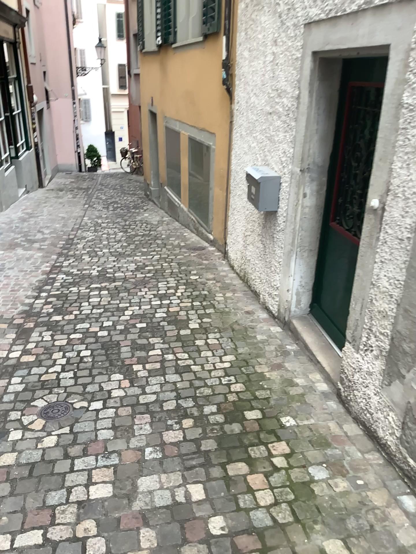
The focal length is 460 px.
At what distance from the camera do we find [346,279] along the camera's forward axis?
3014mm

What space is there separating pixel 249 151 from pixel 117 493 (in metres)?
3.35

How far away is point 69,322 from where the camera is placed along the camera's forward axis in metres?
3.88

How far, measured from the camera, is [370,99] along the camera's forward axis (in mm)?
2715

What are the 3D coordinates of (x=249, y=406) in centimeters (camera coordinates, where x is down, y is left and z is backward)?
(79, -24, -267)

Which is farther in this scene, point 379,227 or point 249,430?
point 249,430

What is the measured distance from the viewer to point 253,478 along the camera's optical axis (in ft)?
6.91

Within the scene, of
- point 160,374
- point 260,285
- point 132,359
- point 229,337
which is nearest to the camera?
point 160,374

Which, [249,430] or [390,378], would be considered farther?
[249,430]

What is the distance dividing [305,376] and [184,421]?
90 centimetres

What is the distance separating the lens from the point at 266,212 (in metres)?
3.75

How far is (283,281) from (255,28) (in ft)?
7.41

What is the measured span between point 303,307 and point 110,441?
1949 millimetres

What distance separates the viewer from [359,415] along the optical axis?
8.14 ft

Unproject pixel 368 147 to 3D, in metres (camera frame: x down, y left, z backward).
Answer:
(-0.74, -0.97, -2.77)

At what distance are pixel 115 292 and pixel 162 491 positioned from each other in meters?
2.71

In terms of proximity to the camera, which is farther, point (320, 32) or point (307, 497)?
point (320, 32)

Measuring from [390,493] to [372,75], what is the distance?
218 cm

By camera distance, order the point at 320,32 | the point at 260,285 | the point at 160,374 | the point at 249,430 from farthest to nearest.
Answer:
1. the point at 260,285
2. the point at 160,374
3. the point at 320,32
4. the point at 249,430

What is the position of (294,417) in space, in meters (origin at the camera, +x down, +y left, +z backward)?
(0.82, -0.49, -2.56)

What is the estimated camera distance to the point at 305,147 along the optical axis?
3.19 metres

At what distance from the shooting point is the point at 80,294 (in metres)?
4.48

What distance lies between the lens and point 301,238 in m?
3.46
